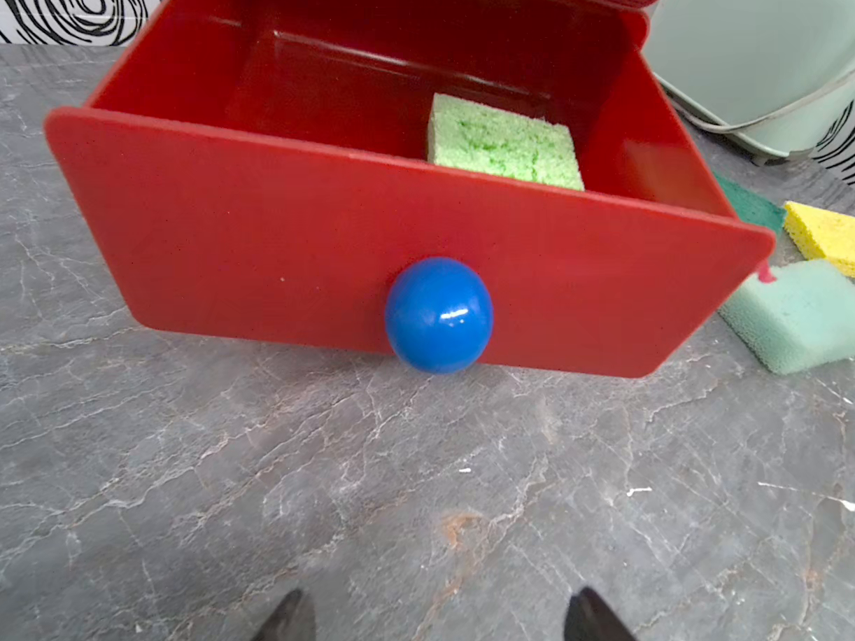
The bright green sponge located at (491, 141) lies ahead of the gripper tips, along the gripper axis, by 161 mm.
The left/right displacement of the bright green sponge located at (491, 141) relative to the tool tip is 24 mm right.
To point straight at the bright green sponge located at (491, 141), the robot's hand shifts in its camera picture up.
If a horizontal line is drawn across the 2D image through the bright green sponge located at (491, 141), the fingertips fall below it.
